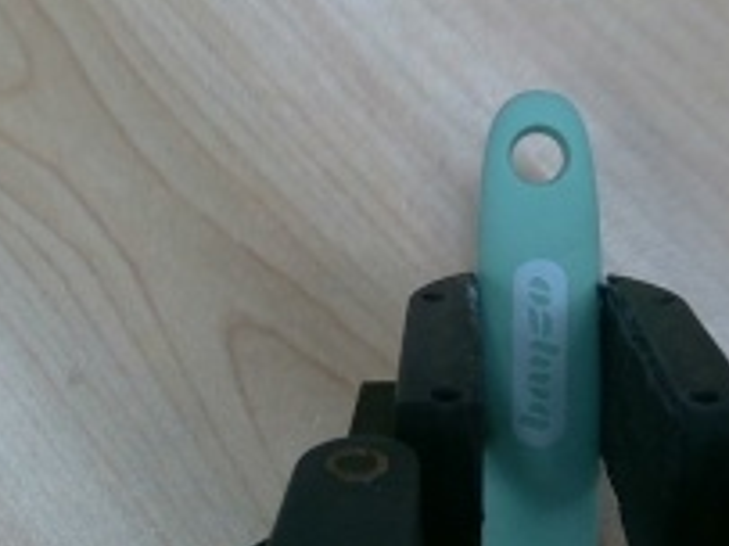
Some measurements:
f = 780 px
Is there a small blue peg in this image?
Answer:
no
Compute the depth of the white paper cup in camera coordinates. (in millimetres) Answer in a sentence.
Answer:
I can't find the white paper cup in this picture.
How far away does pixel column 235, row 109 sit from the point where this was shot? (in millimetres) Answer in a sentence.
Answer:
It's roughly 132 mm from the lens.
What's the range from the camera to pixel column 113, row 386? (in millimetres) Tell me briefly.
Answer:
Roughly 132 mm from the viewpoint.
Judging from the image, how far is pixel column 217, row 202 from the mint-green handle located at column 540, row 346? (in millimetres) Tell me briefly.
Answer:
Best guess: 61 mm.
